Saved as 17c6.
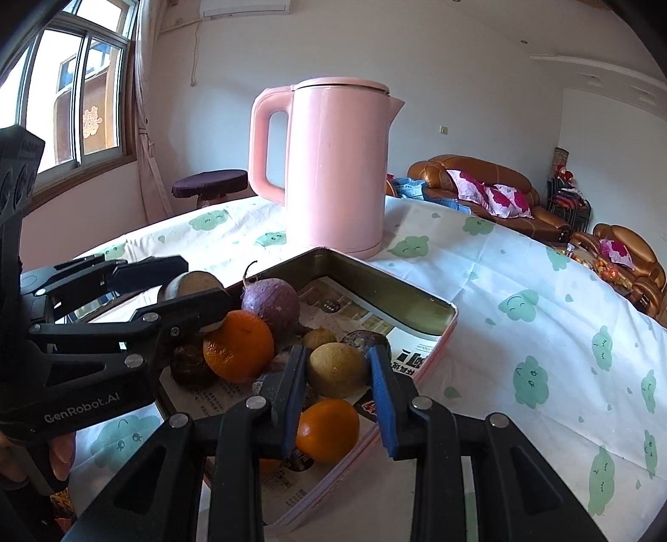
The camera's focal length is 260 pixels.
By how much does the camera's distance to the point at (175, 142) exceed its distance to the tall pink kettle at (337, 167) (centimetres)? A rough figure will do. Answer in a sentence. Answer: The gap is 154 cm.
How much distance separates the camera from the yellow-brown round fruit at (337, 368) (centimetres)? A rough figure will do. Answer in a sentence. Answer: Its depth is about 10 cm.
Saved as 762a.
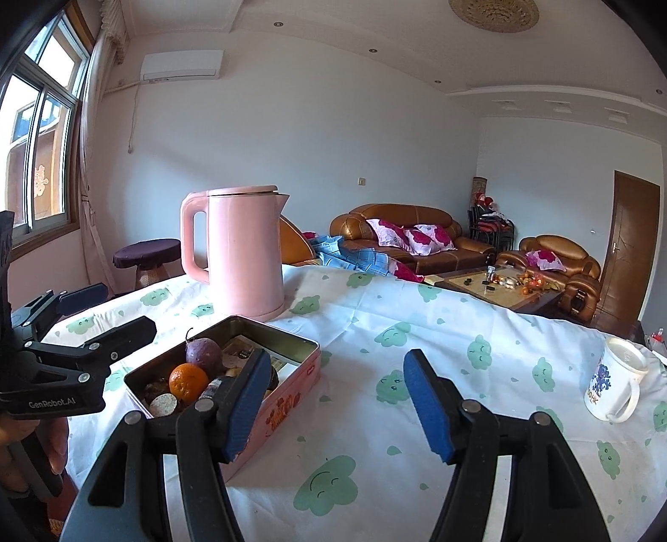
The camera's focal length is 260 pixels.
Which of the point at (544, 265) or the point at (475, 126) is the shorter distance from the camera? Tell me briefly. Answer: The point at (544, 265).
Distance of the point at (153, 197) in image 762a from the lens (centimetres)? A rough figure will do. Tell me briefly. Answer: 190 cm, roughly.
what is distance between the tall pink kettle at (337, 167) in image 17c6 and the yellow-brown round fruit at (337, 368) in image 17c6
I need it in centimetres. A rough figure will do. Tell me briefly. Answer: roughly 24 cm
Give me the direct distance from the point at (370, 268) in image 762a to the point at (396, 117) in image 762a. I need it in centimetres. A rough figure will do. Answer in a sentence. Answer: My estimate is 247 cm.
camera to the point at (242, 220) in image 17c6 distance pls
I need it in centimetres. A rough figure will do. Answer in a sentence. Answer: I'd estimate 41 cm.
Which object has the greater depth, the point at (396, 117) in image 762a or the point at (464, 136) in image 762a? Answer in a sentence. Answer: That's the point at (464, 136) in image 762a.
